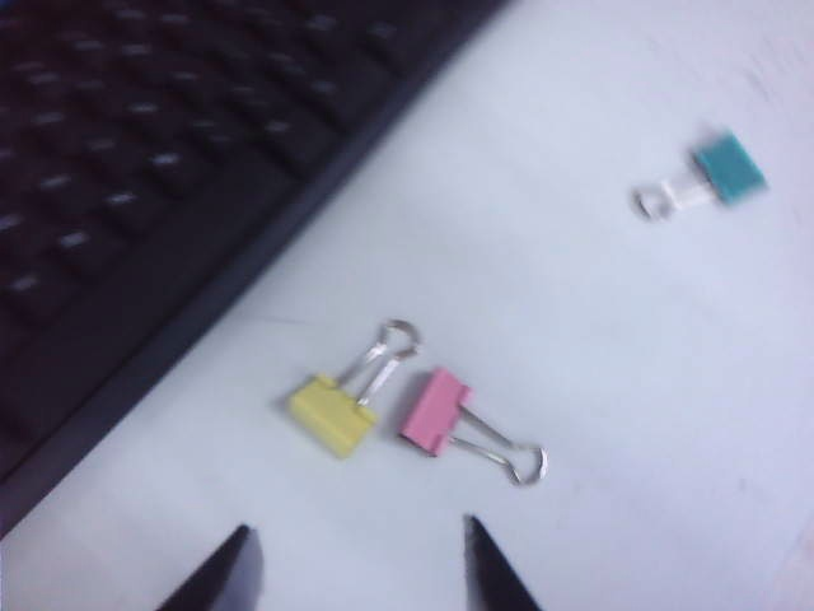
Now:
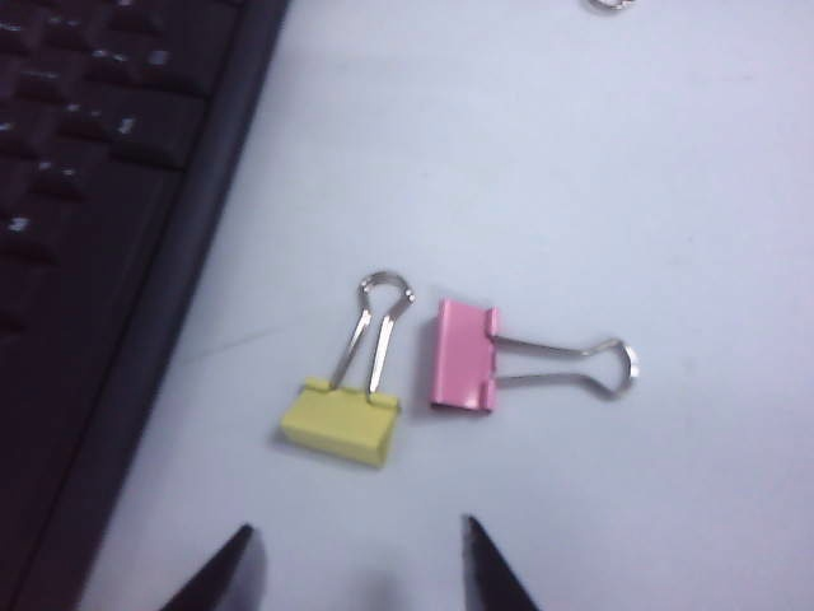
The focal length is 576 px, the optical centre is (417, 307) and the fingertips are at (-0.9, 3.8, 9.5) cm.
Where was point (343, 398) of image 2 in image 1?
[339, 399]
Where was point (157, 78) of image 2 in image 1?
[313, 100]
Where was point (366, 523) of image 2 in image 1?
[317, 494]
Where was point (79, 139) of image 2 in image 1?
[239, 116]
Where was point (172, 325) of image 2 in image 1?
[240, 288]
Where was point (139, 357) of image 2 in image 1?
[208, 303]
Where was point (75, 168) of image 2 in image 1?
[228, 137]
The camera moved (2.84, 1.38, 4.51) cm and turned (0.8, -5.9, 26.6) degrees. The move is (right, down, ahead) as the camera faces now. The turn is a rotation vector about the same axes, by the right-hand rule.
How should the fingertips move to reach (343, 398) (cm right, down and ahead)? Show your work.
In image 1: (339, 399)
Lens distortion: small
Without the rotation = (339, 399) rotated by (-0.8, 5.9, -26.6) degrees = (448, 418)
Parallax in x = 448 - 343 = 105 px
Pixels from centre = 448 - 417 = 31 px
Depth = (focal length * move right - pixels from centre * move ahead) / parallax = (576 * 2.84 - 31 * 4.51) / 105 = (1635.84 - 139.81) / 105 = 1496.03 / 105 = 14.2 cm
Right of the camera = (x - centre x) * depth / focal length = (343 - 417) * 14.2 / 576 = -1.8 cm
Down from the camera = (y - centre y) * depth / focal length = (398 - 307) * 14.2 / 576 = 2.2 cm
From the fingertips = (right, down, depth) - fingertips = (-1.8, 2.2, 14.2) - (-0.9, 3.8, 9.5) = (-0.9, -1.6, 4.7) cm
Would closing now pinch that exact spot? no
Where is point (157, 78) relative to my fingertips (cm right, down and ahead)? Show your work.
In image 1: (313, 100)
Lens distortion: small
Without the rotation = (313, 100) rotated by (-0.8, 5.9, -26.6) degrees = (294, 166)
Parallax in x = 294 - 157 = 137 px
Pixels from centre = 294 - 417 = -123 px
Depth = (focal length * move right - pixels from centre * move ahead) / parallax = (576 * 2.84 - (-123) * 4.51) / 137 = (1635.84 - (-554.73)) / 137 = 2190.57 / 137 = 16.0 cm
Right of the camera = (x - centre x) * depth / focal length = (157 - 417) * 16.0 / 576 = -7.2 cm
Down from the camera = (y - centre y) * depth / focal length = (78 - 307) * 16.0 / 576 = -6.4 cm
From the fingertips = (right, down, depth) - fingertips = (-7.2, -6.4, 16.0) - (-0.9, 3.8, 9.5) = (-6.3, -10.2, 6.5) cm
Would closing now pinch that exact spot? no
